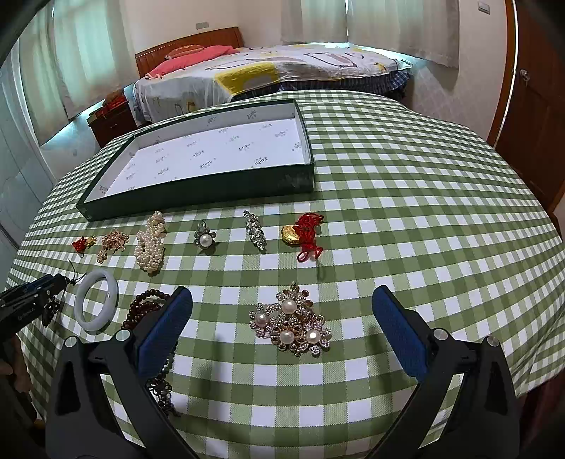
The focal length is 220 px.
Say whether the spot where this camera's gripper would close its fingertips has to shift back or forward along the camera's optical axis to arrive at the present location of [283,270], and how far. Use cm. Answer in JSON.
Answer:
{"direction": "forward", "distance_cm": 3.5}

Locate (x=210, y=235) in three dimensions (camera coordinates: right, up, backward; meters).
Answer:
(-0.062, -0.007, -0.179)

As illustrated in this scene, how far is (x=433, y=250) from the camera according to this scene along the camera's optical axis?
0.520 ft

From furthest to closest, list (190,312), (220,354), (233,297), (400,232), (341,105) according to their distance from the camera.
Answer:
(341,105), (400,232), (233,297), (220,354), (190,312)

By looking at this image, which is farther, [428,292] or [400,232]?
[400,232]

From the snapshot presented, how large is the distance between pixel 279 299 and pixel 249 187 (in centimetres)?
11.7

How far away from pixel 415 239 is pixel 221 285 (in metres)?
0.169

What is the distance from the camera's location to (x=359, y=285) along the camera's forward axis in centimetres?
14.9

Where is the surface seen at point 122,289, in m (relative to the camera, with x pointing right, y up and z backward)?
(-0.153, -0.059, -0.160)

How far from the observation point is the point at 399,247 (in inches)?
6.51

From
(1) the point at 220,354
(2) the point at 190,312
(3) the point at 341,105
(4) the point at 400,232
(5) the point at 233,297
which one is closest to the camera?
(2) the point at 190,312

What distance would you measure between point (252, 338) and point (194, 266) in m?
0.080

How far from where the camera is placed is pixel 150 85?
110.2cm

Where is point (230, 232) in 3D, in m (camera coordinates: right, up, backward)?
(-0.047, -0.005, -0.194)

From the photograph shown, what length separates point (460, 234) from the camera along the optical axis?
16.5 cm

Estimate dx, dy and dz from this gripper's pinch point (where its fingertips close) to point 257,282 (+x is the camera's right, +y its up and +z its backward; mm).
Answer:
(-20, -5, -30)

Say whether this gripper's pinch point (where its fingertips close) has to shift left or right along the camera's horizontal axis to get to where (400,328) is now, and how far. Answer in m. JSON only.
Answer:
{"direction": "right", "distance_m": 0.049}

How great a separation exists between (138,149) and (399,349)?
500 millimetres

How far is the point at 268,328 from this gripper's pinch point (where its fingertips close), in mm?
31

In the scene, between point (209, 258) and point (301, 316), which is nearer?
point (301, 316)

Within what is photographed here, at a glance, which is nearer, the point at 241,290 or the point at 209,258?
the point at 241,290

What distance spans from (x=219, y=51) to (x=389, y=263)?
2.455m

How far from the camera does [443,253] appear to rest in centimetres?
15.5

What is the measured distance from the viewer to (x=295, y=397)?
10.3 cm

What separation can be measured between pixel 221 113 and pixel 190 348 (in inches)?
14.07

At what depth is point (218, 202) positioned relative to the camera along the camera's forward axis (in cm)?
22.2

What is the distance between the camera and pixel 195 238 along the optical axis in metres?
0.179
